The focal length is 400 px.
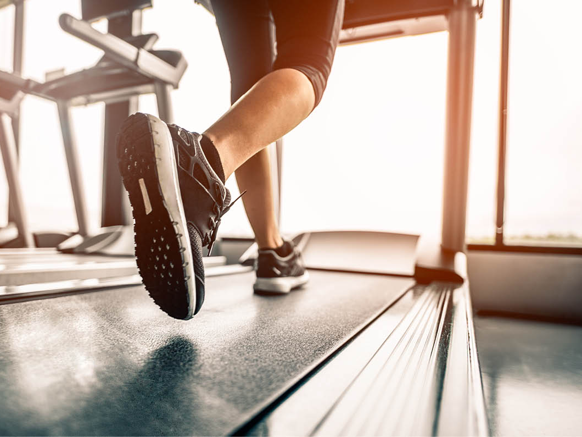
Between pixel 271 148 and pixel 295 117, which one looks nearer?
pixel 295 117

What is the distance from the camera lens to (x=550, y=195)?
1908 millimetres

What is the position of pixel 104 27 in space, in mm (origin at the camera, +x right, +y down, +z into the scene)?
(-1259, -1286, 2701)

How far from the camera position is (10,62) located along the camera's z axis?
3325 millimetres

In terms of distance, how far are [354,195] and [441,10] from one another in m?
1.15

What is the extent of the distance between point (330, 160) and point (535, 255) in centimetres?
126

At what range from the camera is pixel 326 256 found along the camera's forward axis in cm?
209

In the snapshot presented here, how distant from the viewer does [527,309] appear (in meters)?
1.88

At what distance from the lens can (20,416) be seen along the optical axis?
0.35 m

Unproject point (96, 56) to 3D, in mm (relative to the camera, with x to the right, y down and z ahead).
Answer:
(-1288, -1074, 2651)

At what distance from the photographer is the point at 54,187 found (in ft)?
10.3

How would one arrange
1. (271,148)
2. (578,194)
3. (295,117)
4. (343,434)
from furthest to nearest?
(578,194) > (271,148) > (295,117) > (343,434)

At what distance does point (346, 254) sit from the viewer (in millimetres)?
2090

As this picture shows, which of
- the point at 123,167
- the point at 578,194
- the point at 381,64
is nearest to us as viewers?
the point at 123,167

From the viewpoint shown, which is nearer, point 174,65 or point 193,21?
point 174,65

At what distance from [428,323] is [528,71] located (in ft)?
5.64

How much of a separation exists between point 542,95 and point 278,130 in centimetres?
175

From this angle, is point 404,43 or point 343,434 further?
point 404,43

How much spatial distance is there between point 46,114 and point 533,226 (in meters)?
3.42

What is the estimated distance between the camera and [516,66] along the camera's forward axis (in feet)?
6.64

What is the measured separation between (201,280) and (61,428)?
0.33 meters

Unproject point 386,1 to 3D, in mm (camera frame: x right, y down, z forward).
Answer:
(420, -959, 1799)

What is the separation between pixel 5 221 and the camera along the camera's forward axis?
3282 mm
